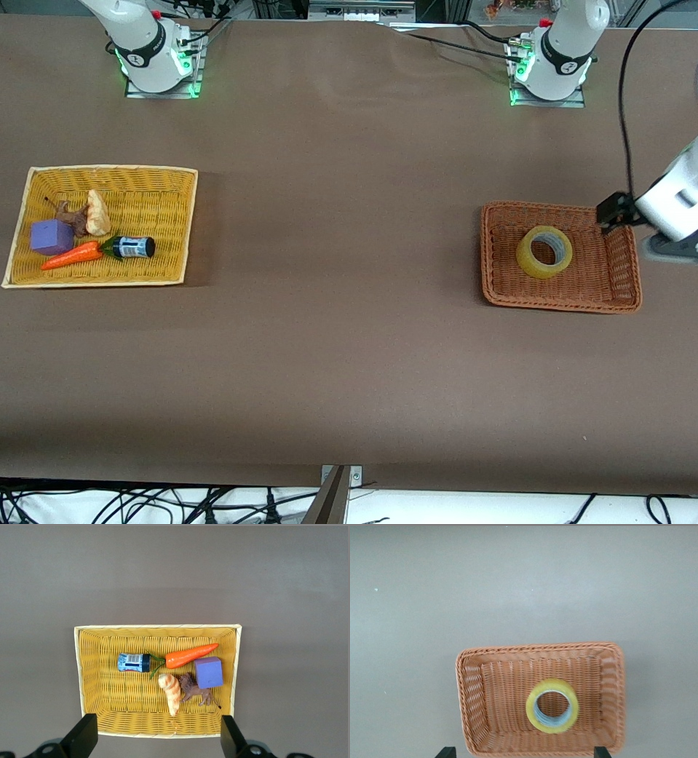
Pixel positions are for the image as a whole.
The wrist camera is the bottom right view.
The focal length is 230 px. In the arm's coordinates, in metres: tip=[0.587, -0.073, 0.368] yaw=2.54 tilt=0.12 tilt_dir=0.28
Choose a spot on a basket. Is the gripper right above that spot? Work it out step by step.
Basket: at (460, 697)
Where the gripper would land: (549, 661)
Offset right in the picture: about -0.185 m
Offset up in the picture: about -0.065 m
Picture right, in the arm's axes = (cos(yaw), sin(yaw)) = (cos(2.54), sin(2.54)) = (-0.824, 0.566)
Picture up, in the arm's axes = (-sin(yaw), cos(yaw)) = (-0.566, -0.824)
Move = offset right * picture right + offset up * picture up = -0.185 * (-0.824, 0.566) + (-0.065) * (-0.566, -0.824) = (0.189, -0.051) m
New position = tip + move = (0.587, -0.073) + (0.189, -0.051) = (0.776, -0.124) m
Length of the move = sqrt(0.189^2 + (-0.051)^2) = 0.196 m
Lined up (within 0.02 m)? 0.196 >= 0.02, so no
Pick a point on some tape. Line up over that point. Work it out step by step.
Tape: at (532, 713)
Where the gripper would land: (549, 661)
Offset right in the picture: about -0.036 m
Offset up in the picture: about -0.103 m
Picture right, in the arm's axes = (cos(yaw), sin(yaw)) = (cos(2.54), sin(2.54)) = (-0.824, 0.566)
Picture up, in the arm's axes = (-sin(yaw), cos(yaw)) = (-0.566, -0.824)
Move = offset right * picture right + offset up * picture up = -0.036 * (-0.824, 0.566) + (-0.103) * (-0.566, -0.824) = (0.088, 0.064) m
New position = tip + move = (0.587, -0.073) + (0.088, 0.064) = (0.675, -0.009) m
Length of the move = sqrt(0.088^2 + 0.064^2) = 0.109 m
Lined up to begin with (within 0.02 m)? 0.109 >= 0.02, so no
